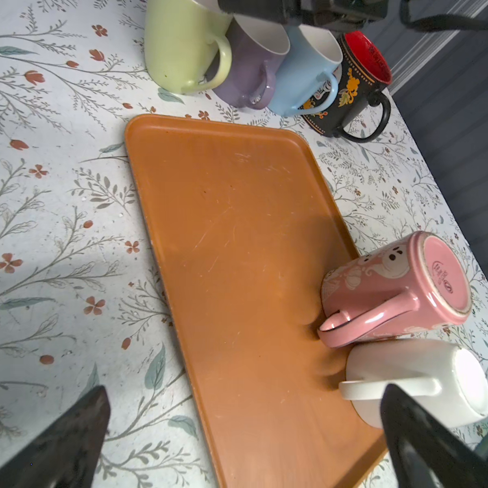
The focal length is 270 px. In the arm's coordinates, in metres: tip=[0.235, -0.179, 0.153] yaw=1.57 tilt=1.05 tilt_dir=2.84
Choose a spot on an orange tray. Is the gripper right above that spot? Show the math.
Orange tray: at (248, 232)
Going straight down, the gripper lands at: (152, 406)
Offset right in the picture ≈ 0.079 m
Offset up in the picture ≈ 0.159 m
Picture right, in the arm's axes = (cos(yaw), sin(yaw)) = (cos(1.57), sin(1.57)) = (0.001, 1.000)
Picture up, in the arm's axes = (-sin(yaw), cos(yaw)) = (-1.000, 0.001)
Move = offset right × picture right + offset up × picture up = 0.079 × (0.001, 1.000) + 0.159 × (-1.000, 0.001) = (-0.159, 0.079) m
New position = tip + move = (0.235, -0.179) + (-0.159, 0.079) = (0.076, -0.100) m
Length of the move = √((-0.159)² + 0.079²) = 0.178 m
Lined up (within 0.02 m)? 0.178 ≥ 0.02, so no
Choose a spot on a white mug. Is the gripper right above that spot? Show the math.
White mug: at (432, 368)
Going straight down, the gripper lands at: (152, 406)
Offset right in the picture ≈ 0.214 m
Offset up in the picture ≈ 0.026 m
Picture right, in the arm's axes = (cos(yaw), sin(yaw)) = (cos(1.57), sin(1.57)) = (0.001, 1.000)
Picture up, in the arm's axes = (-sin(yaw), cos(yaw)) = (-1.000, 0.001)
Move = offset right × picture right + offset up × picture up = 0.214 × (0.001, 1.000) + 0.026 × (-1.000, 0.001) = (-0.026, 0.214) m
New position = tip + move = (0.235, -0.179) + (-0.026, 0.214) = (0.209, 0.035) m
Length of the move = √((-0.026)² + 0.214²) = 0.216 m
Lined up (within 0.02 m)? 0.216 ≥ 0.02, so no
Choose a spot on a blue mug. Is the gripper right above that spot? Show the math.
Blue mug: at (313, 58)
Going straight down, the gripper lands at: (152, 406)
Offset right in the picture ≈ 0.121 m
Offset up in the picture ≈ 0.360 m
Picture right, in the arm's axes = (cos(yaw), sin(yaw)) = (cos(1.57), sin(1.57)) = (0.001, 1.000)
Picture up, in the arm's axes = (-sin(yaw), cos(yaw)) = (-1.000, 0.001)
Move = offset right × picture right + offset up × picture up = 0.121 × (0.001, 1.000) + 0.360 × (-1.000, 0.001) = (-0.360, 0.121) m
New position = tip + move = (0.235, -0.179) + (-0.360, 0.121) = (-0.125, -0.058) m
Length of the move = √((-0.360)² + 0.121²) = 0.380 m
Lined up (within 0.02 m)? 0.380 ≥ 0.02, so no
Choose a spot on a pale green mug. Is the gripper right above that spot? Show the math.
Pale green mug: at (186, 26)
Going straight down, the gripper lands at: (152, 406)
Offset right in the picture ≈ -0.036 m (measured parallel to the ground, though from here the point appears right of the landing spot)
Offset up in the picture ≈ 0.297 m
Picture right, in the arm's axes = (cos(yaw), sin(yaw)) = (cos(1.57), sin(1.57)) = (0.001, 1.000)
Picture up, in the arm's axes = (-sin(yaw), cos(yaw)) = (-1.000, 0.001)
Move = offset right × picture right + offset up × picture up = -0.036 × (0.001, 1.000) + 0.297 × (-1.000, 0.001) = (-0.297, -0.036) m
New position = tip + move = (0.235, -0.179) + (-0.297, -0.036) = (-0.062, -0.215) m
Length of the move = √((-0.297)² + (-0.036)²) = 0.299 m
Lined up (within 0.02 m)? 0.299 ≥ 0.02, so no
